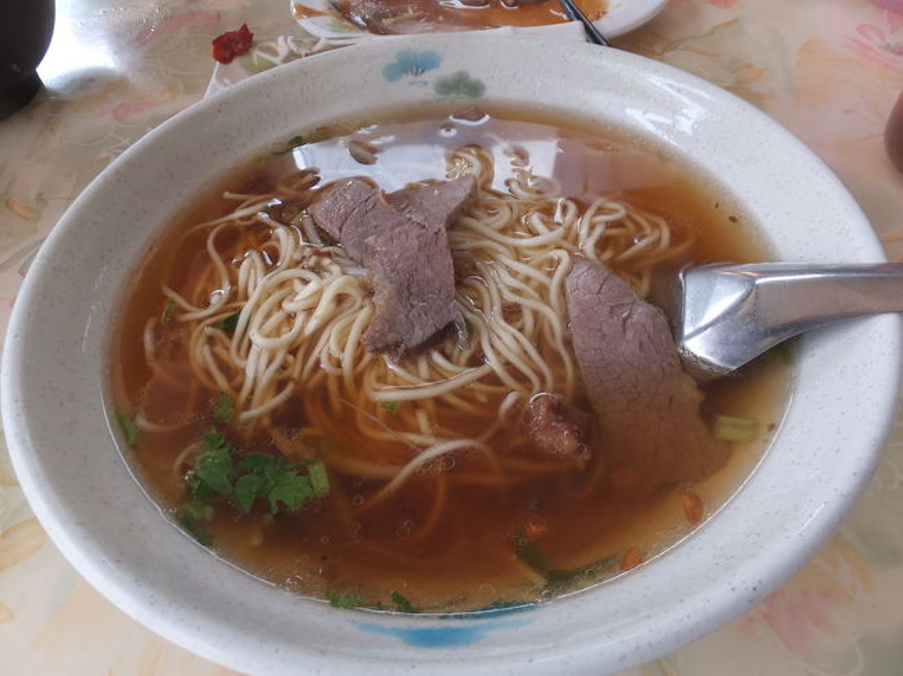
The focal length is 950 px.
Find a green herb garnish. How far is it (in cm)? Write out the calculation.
Location: (246, 482)
Edge pixels: (186, 486), (328, 478)
Size in pixels = sqrt((328 - 186)^2 + (486 - 478)^2) = 142 px
Actual size ≈ 3.3 cm
Depth = focal length * actual size / size in pixels = 950 * 3.3 / 142 = 22.1 cm
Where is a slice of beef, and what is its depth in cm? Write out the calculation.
Location: (638, 385)
Edge pixels: (582, 260), (680, 479)
Size in pixels = sqrt((680 - 582)^2 + (479 - 260)^2) = 240 px
Actual size ≈ 6.0 cm
Depth = focal length * actual size / size in pixels = 950 * 6.0 / 240 = 23.8 cm
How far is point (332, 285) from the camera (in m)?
0.26
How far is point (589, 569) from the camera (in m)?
0.21
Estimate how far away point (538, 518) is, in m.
0.22
